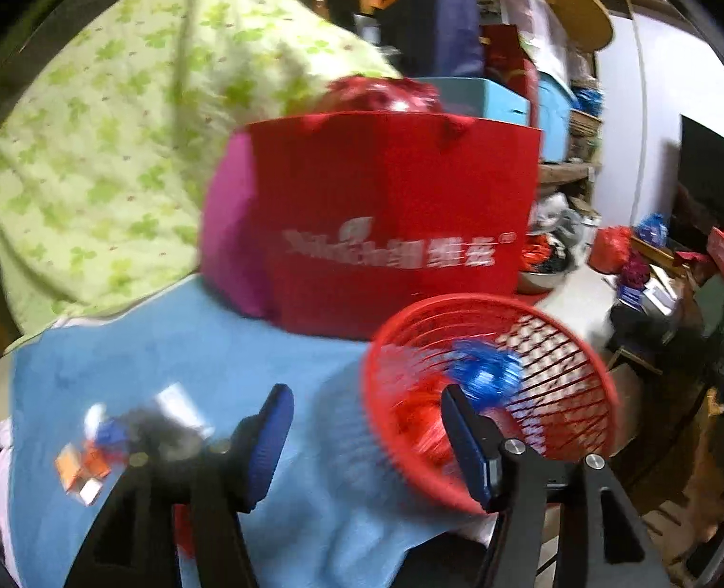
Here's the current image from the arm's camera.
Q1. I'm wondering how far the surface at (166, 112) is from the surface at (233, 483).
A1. Approximately 108.1 cm

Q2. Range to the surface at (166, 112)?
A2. Approximately 66.1 cm

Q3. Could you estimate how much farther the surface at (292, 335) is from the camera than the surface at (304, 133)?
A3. Approximately 21.5 cm

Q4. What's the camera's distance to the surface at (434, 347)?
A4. Approximately 32.3 cm

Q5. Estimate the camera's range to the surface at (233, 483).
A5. Approximately 6.0 cm

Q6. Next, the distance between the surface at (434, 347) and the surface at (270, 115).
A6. Approximately 61.8 cm

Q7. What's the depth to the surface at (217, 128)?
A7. Approximately 62.6 cm

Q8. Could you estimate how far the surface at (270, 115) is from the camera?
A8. Approximately 56.9 cm

